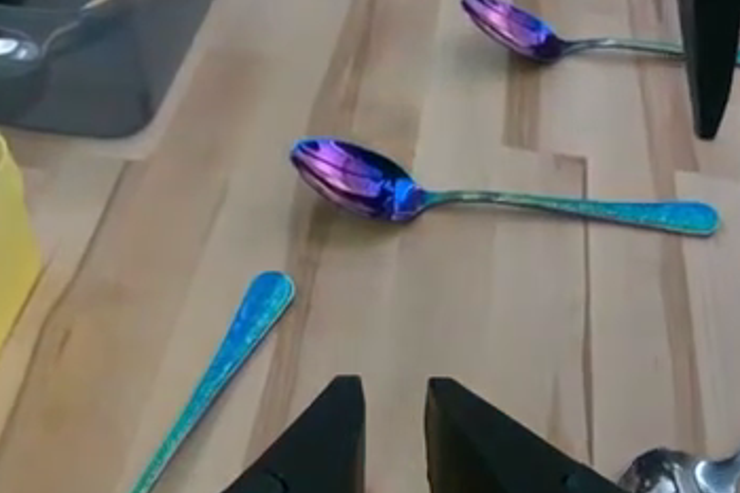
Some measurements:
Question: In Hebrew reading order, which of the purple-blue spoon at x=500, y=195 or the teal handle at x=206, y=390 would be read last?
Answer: The teal handle.

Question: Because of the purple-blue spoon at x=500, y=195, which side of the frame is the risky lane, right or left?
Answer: Right.

